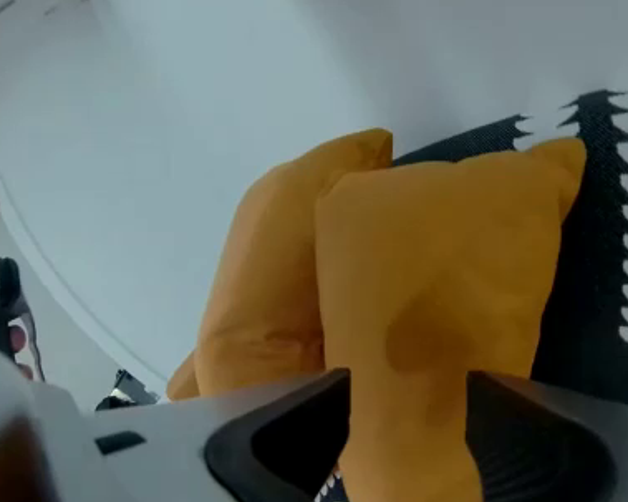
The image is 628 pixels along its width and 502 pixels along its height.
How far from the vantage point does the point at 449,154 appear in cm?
19.0

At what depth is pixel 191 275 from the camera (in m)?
1.180

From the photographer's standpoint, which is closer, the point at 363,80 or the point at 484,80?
the point at 484,80

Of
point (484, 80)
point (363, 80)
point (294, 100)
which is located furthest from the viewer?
point (294, 100)

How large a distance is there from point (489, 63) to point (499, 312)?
0.186 meters

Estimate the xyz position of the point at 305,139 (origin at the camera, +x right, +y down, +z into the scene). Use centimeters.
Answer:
(-2.0, -17.7, 39.8)

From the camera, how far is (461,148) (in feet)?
0.585

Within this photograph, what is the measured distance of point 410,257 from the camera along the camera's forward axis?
0.391ft

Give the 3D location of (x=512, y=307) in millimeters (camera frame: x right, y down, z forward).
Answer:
(91, 28, 90)

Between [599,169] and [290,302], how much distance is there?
0.256 metres

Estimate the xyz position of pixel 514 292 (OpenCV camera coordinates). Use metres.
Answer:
(0.091, 0.020, 0.090)

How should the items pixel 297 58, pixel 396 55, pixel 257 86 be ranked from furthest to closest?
1. pixel 257 86
2. pixel 297 58
3. pixel 396 55

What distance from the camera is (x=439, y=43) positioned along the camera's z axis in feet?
0.505

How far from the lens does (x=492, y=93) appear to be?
0.145m

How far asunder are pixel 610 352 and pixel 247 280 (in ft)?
1.036

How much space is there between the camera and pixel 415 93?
0.206m

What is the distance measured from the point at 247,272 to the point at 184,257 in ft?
3.401

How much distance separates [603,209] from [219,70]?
2.245 feet

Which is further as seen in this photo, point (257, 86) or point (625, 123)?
point (257, 86)

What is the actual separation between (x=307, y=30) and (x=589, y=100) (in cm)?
30.4

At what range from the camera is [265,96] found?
431 mm

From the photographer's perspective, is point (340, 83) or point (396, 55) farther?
point (340, 83)

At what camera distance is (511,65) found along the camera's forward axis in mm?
119
